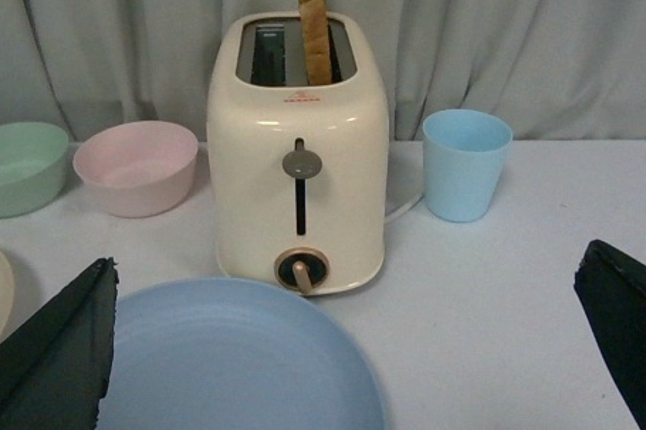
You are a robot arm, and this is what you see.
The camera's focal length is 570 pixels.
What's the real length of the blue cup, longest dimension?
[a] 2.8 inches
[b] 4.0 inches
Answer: b
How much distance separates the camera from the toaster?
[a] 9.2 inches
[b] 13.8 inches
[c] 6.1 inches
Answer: b
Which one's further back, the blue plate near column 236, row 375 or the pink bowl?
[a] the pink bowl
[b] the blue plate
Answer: a
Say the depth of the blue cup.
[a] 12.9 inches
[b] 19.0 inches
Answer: b
